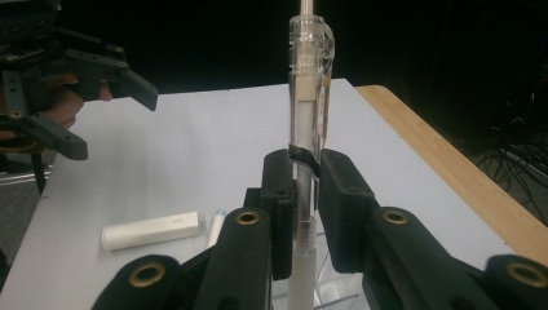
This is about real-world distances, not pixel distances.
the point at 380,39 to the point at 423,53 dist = 11.2 inches
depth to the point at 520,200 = 52.7 inches
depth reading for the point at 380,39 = 44.0 inches
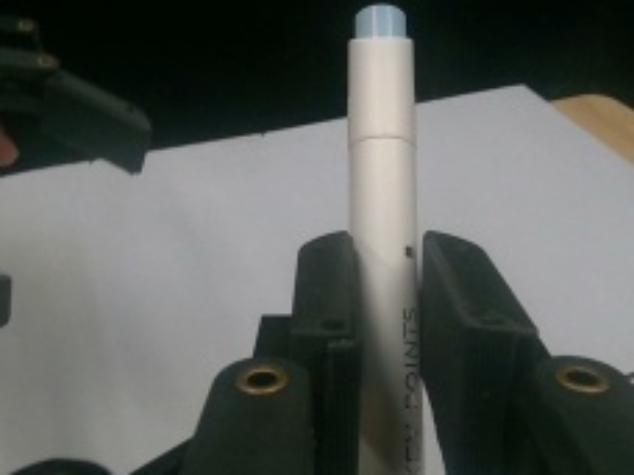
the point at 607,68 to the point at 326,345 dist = 54.7 inches
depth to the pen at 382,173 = 3.6 inches
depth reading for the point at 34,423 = 10.7 inches
